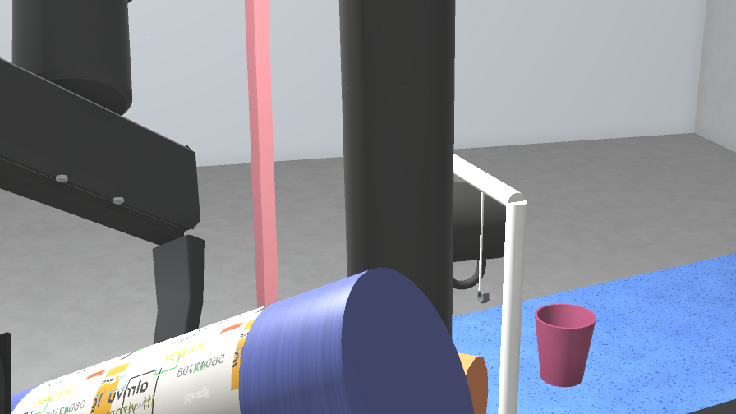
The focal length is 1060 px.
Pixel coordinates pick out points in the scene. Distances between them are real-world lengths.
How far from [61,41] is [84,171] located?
6.1 centimetres

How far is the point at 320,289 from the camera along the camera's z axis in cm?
35.7

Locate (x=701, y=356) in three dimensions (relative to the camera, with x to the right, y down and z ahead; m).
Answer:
(0.425, 0.191, 1.342)

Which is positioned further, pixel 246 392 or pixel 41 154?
pixel 41 154

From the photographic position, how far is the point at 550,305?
1295 mm

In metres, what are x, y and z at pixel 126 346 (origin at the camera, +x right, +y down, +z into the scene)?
(-0.631, 0.363, 2.752)

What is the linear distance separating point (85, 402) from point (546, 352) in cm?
93.9

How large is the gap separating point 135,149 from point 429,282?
306 mm

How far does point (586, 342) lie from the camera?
49.21 inches

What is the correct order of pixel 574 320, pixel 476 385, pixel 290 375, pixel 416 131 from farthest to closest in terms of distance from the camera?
pixel 574 320 → pixel 476 385 → pixel 416 131 → pixel 290 375

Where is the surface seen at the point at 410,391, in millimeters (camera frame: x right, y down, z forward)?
(14, 62, 352)

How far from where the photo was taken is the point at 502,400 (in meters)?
1.009

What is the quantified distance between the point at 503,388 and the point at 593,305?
20.80 inches

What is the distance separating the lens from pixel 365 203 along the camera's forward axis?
736mm

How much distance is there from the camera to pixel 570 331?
123.2 centimetres

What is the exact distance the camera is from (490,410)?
3.988ft

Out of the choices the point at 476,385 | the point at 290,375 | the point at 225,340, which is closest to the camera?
the point at 290,375

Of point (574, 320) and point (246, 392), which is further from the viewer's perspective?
point (574, 320)

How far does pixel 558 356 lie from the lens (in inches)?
49.21

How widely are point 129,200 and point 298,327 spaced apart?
7.08 inches

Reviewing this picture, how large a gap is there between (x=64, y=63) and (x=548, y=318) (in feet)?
3.020

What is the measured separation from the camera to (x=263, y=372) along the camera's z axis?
337mm
